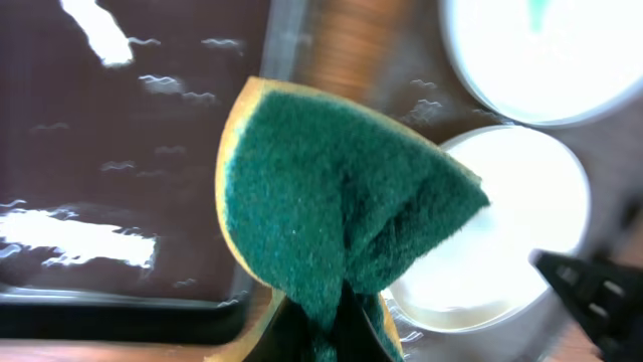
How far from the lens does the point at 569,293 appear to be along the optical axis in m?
0.277

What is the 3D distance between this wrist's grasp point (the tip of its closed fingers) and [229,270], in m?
0.168

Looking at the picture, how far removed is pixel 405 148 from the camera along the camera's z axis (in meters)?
0.083

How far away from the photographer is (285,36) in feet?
0.656

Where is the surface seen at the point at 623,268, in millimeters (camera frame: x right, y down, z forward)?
(238, 69, 254)

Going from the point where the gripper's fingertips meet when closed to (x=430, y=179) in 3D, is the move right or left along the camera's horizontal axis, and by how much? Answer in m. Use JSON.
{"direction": "right", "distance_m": 0.028}

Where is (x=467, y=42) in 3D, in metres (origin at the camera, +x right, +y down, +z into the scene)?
(0.100, -0.096, 0.223)

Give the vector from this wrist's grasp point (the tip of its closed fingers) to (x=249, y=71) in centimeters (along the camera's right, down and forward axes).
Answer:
(-4.4, -10.2, 10.8)

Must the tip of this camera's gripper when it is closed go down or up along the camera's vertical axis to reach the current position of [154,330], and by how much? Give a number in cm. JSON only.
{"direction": "down", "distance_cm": 7.2}

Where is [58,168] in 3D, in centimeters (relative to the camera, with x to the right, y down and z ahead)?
(-16.5, -0.8, 20.2)

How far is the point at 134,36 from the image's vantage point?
0.608ft

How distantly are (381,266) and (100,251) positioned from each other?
0.221m

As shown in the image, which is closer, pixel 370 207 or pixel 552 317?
pixel 370 207

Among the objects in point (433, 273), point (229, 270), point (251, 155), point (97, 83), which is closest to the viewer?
point (251, 155)

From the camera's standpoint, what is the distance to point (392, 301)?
282mm

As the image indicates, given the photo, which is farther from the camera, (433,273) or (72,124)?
(433,273)

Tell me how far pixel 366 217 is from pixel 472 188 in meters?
0.030

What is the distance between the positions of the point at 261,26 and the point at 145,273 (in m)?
0.188

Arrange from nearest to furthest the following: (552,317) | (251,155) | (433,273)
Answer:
(251,155), (433,273), (552,317)

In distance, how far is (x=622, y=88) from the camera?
255mm

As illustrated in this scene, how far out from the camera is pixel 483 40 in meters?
0.225

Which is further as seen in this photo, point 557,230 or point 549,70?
point 557,230

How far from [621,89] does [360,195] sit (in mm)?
297

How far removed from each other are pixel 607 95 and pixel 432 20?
0.531ft

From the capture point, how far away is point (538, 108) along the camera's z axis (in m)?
0.250

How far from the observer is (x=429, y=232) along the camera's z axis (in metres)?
0.084

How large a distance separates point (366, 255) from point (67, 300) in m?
0.249
